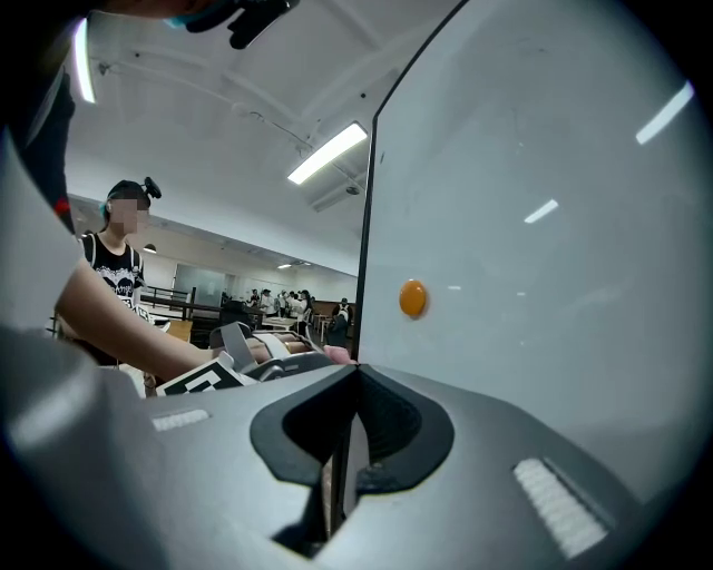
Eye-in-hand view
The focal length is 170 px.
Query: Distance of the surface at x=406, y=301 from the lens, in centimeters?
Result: Roughly 14.2 cm from the viewpoint.
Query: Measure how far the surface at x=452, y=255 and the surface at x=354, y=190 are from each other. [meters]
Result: That's roughly 2.481 m.
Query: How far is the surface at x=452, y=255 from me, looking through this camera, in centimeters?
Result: The surface at x=452, y=255 sits about 10.7 cm away.
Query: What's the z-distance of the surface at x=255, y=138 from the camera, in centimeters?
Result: Maybe 189.8 cm.
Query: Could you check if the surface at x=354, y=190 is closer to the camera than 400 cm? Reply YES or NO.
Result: YES
